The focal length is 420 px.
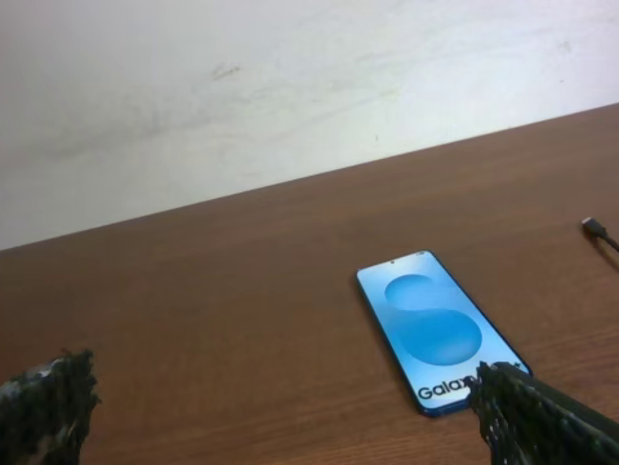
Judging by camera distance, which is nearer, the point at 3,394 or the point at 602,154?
the point at 3,394

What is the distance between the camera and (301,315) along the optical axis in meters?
0.372

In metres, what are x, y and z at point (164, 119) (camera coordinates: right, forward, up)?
(-0.202, 0.573, 0.156)

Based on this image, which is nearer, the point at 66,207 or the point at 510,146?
the point at 510,146

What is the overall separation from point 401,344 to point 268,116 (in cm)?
38.6

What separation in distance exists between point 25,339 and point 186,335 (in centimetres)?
19.2

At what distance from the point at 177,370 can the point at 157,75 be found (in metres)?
0.389

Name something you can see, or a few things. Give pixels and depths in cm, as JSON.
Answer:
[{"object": "white wall", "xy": [201, 89], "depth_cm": 55.8}]

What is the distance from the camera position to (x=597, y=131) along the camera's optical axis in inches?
21.97

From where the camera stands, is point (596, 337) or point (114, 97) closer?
point (596, 337)

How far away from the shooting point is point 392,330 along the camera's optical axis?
330 millimetres

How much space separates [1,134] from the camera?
56.0 cm

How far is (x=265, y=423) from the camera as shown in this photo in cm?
28.5

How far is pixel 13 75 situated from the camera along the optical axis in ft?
1.722

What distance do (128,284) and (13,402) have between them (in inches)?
17.34

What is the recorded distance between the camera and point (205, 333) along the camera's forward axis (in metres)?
0.375

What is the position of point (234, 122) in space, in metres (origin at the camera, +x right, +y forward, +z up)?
(-0.106, 0.584, 0.154)

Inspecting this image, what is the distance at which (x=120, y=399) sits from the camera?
0.329 m
